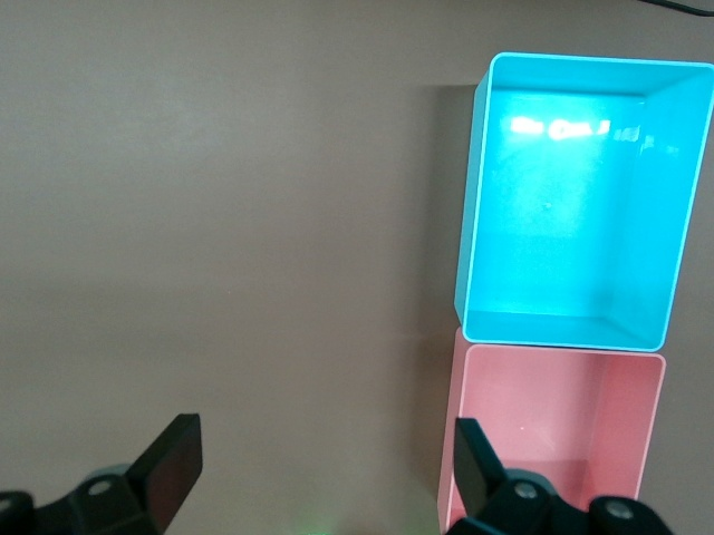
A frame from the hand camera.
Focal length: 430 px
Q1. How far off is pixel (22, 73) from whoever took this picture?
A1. From the viewpoint of this photo, pixel (22, 73) is 55.1 cm away.

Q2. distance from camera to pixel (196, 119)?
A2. Pixel (196, 119) has a depth from the camera of 55.9 cm.

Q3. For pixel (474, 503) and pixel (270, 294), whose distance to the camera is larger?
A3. Between pixel (474, 503) and pixel (270, 294), the object deeper in the scene is pixel (270, 294).

